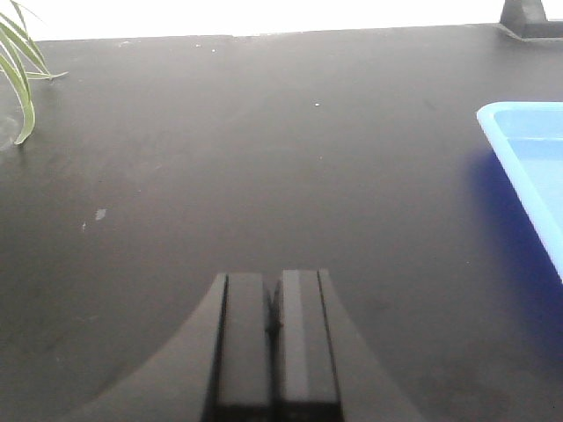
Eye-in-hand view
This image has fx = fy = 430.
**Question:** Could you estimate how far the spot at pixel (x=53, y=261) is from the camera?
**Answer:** 31.5 cm

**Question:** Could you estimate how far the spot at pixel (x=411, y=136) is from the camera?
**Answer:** 43.8 cm

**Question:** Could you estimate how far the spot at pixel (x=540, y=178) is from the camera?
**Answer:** 37.0 cm

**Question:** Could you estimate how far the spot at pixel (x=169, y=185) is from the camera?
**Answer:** 38.8 cm

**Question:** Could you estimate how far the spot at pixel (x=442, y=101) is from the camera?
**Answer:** 49.9 cm

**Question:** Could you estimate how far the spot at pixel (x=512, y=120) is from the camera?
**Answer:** 41.1 cm

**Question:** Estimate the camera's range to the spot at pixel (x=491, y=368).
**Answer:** 23.3 cm

